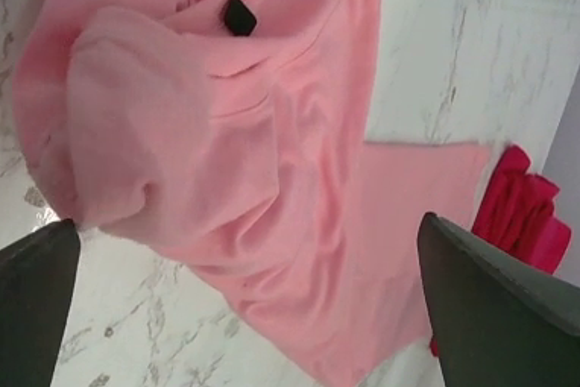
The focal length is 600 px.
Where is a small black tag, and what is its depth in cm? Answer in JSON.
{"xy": [239, 12], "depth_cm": 25.1}
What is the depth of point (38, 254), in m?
0.120
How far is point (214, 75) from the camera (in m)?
0.236
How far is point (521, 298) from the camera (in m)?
0.092
